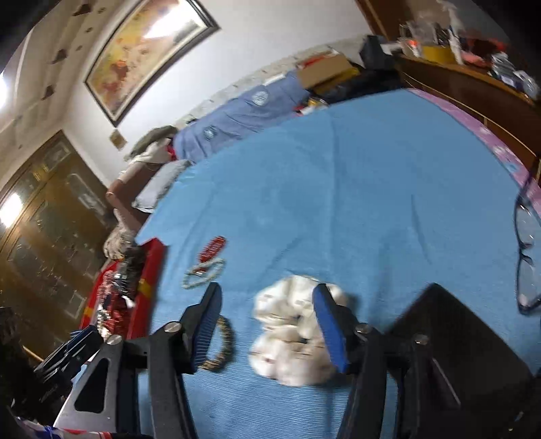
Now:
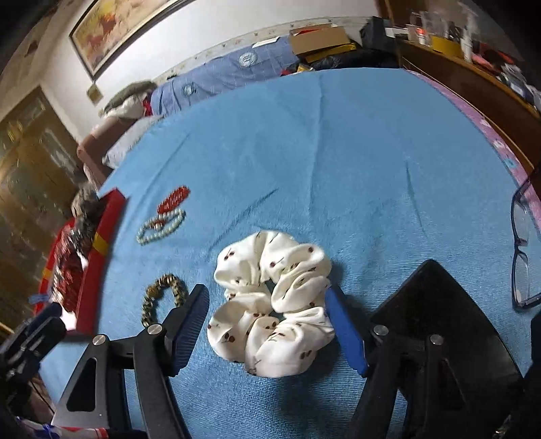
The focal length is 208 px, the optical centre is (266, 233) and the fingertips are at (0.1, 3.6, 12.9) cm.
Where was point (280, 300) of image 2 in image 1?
[306, 330]
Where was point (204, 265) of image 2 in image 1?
[243, 305]
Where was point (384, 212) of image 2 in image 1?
[393, 246]
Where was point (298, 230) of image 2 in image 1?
[320, 271]
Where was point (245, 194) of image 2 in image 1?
[275, 241]
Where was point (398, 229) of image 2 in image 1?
[405, 260]
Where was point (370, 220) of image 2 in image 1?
[381, 255]
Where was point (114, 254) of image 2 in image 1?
[160, 297]
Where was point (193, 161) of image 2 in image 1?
[226, 211]
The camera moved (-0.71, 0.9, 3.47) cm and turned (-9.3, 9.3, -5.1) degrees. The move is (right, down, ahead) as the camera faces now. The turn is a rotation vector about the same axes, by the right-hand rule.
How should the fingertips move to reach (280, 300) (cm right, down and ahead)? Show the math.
In image 1: (306, 330)
Lens distortion: too large to triangulate
Depth ≈ 10.4 cm
Right of the camera = (x - centre x) · depth / focal length = (280 - 266) · 10.4 / 208 = 0.7 cm
Down from the camera = (y - centre y) · depth / focal length = (300 - 233) · 10.4 / 208 = 3.4 cm
Offset = (right, down, depth) - fingertips = (0.7, 3.4, 10.4) - (0.1, 3.6, 12.9) = (0.6, -0.2, -2.5) cm
Between the fingers? yes
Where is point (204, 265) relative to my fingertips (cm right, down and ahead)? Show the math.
In image 1: (243, 305)
Lens distortion: small
With the camera's turn undone = (243, 305) rotated by (9.3, -9.3, 5.1) degrees = (205, 267)
Parallax in y = 267 - 265 = 2 px, too small to triangulate
Depth ≈ 17.4 cm
Right of the camera ≈ -5.4 cm
Down from the camera ≈ 2.8 cm
Offset = (right, down, depth) - fingertips = (-5.4, 2.8, 17.4) - (0.1, 3.6, 12.9) = (-5.5, -0.8, 4.5) cm
Between the fingers? no
